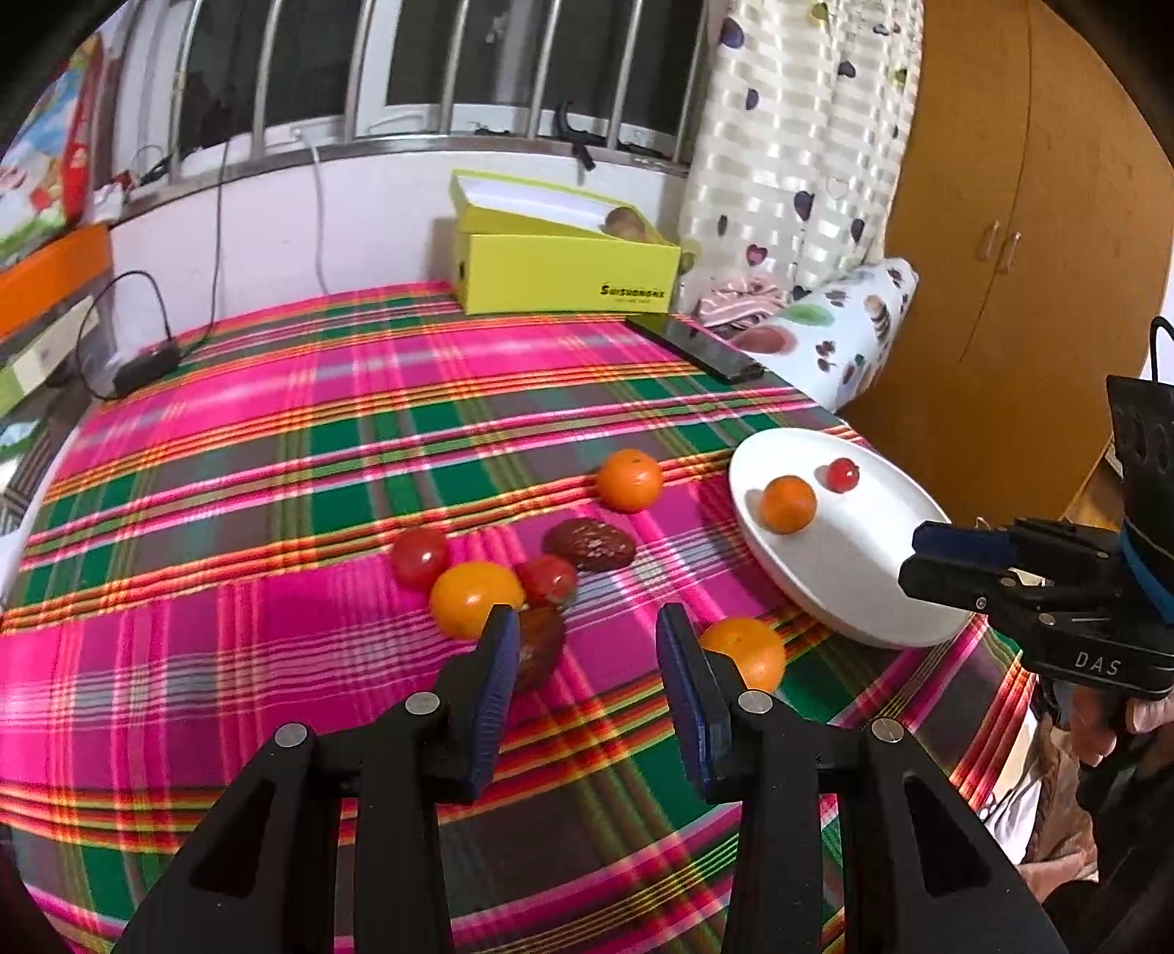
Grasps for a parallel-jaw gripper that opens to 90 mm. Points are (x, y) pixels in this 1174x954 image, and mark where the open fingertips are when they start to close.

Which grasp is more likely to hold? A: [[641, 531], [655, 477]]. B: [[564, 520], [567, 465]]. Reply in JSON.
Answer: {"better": "A", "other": "misses"}

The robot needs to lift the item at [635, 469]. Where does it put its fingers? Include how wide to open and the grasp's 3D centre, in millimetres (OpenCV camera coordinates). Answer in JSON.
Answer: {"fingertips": [[594, 466], [649, 532]], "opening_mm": 60, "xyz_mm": [19, -1, 259]}

